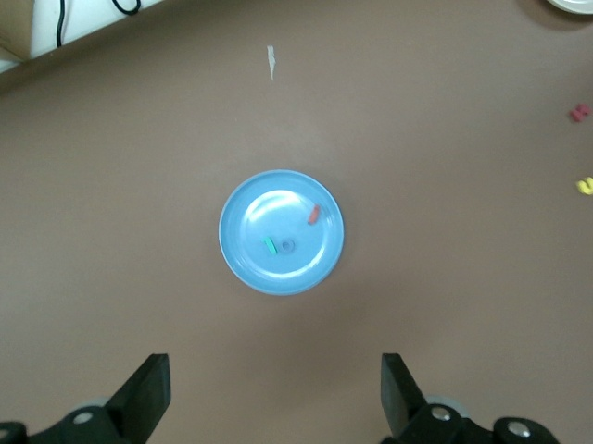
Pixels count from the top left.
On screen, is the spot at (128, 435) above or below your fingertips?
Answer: Below.
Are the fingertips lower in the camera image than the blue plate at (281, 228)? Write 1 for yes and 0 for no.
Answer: 1.
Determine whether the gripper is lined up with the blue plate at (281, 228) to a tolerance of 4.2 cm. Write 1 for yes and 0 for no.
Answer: 1
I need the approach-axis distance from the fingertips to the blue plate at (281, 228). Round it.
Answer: 17 in.
